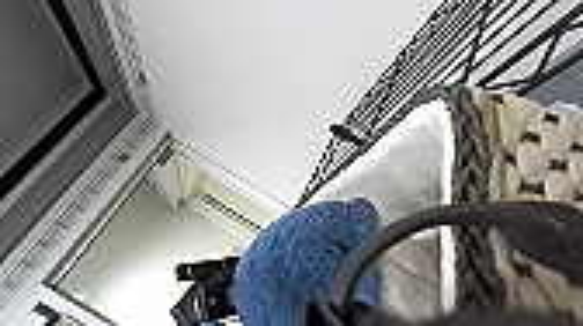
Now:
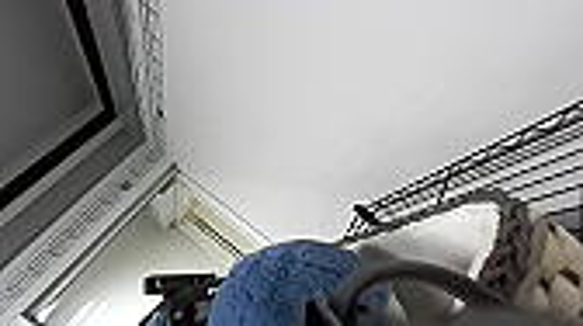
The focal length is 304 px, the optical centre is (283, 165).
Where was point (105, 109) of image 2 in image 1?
[95, 88]
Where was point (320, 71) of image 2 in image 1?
out of view
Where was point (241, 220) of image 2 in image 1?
[243, 181]
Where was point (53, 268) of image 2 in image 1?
[66, 239]
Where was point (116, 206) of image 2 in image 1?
[116, 178]
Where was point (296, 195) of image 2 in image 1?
[282, 136]
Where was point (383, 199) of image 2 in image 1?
[358, 116]
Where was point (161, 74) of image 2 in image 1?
[133, 32]
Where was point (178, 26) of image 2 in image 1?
out of view
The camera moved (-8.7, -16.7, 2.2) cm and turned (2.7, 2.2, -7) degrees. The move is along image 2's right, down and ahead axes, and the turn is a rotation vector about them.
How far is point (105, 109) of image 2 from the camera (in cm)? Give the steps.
Same point in image 1: (95, 88)
Lens distortion: small
With the camera's turn undone = (95, 88) rotated by (-2.7, -2.2, 7) degrees = (91, 78)
Parallax in y = 78 - 109 = -31 px
Pixels from centre = 78 - 165 = -87 px
Depth = (focal length · move down - pixels from centre · move ahead) / parallax = (304 · (-16.7) - (-87) · 2.2) / (-31) = (-5076.8 - (-191.4)) / (-31) = -4885.4 / (-31) = 157.6 cm
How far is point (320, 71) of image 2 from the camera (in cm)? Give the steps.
Same point in image 1: out of view, so can't triangulate
Depth ≈ 65.2 cm
